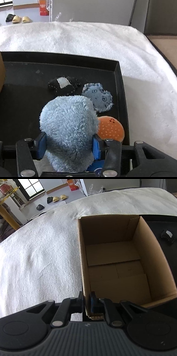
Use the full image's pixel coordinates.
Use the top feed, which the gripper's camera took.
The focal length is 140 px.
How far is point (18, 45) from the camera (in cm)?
39.3
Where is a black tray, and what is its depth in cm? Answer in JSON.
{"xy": [20, 96], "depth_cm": 25.8}
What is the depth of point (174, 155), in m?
0.180
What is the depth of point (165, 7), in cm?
45.3
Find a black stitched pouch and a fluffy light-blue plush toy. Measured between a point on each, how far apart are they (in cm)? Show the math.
Black stitched pouch: at (63, 85), depth ~ 25.3 cm
Fluffy light-blue plush toy: at (69, 124), depth ~ 11.6 cm
Difference in the image plane ~ 4.7 cm
Depth difference = 25.3 - 11.6 = 13.7 cm
Total distance = sqrt(difference in the image plane**2 + depth difference**2) = sqrt(4.7**2 + 13.7**2) = 14.5 cm
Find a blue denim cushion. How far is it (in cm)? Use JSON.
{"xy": [100, 98], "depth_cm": 23.7}
